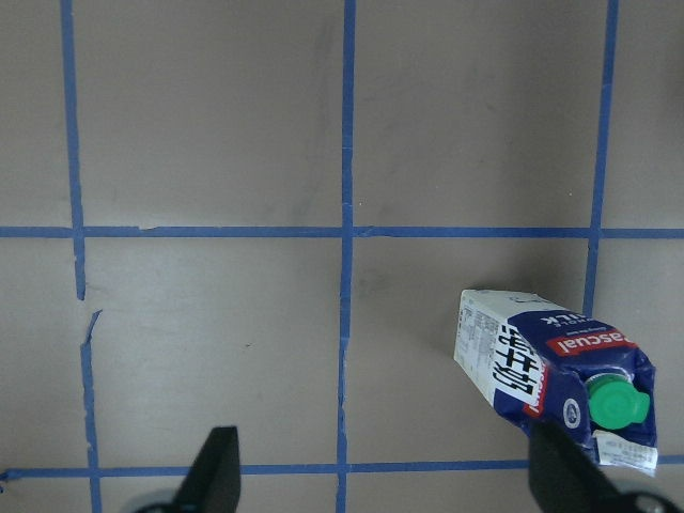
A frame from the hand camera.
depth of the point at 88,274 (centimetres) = 45.5
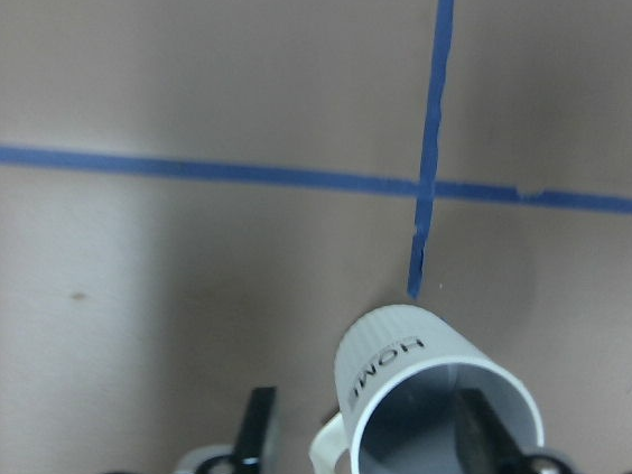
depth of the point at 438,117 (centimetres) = 33.5
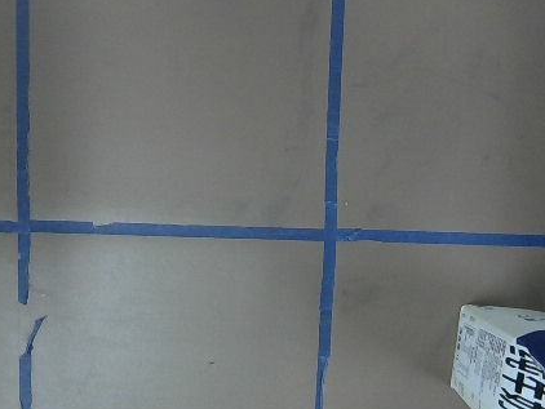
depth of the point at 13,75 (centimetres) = 48.1
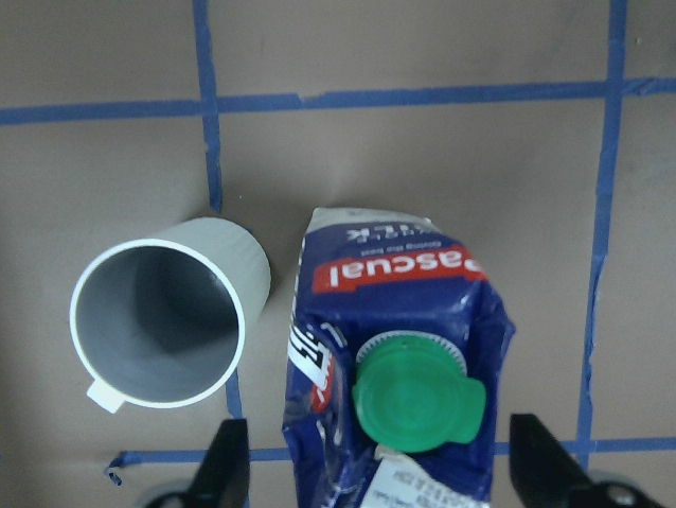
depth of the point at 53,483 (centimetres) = 36.1
